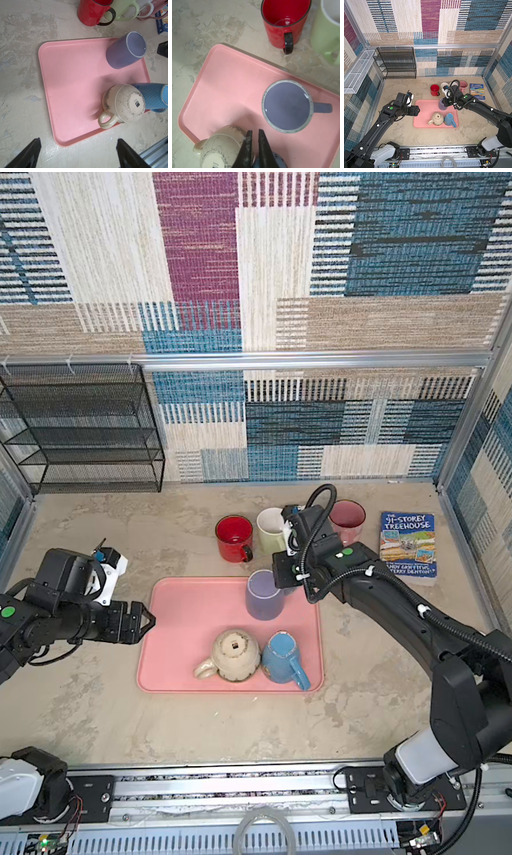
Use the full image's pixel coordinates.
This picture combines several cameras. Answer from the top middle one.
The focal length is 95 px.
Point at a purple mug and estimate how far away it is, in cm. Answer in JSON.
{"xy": [287, 106], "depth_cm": 14.2}
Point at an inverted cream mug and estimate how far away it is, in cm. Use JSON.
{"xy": [217, 148], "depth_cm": 15.9}
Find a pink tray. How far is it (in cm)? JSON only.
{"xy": [224, 87], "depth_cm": 27.3}
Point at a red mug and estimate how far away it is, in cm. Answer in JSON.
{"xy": [279, 33], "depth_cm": 18.0}
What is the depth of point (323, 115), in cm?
20.0
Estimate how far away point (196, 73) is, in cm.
31.3
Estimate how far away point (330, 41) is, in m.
0.157
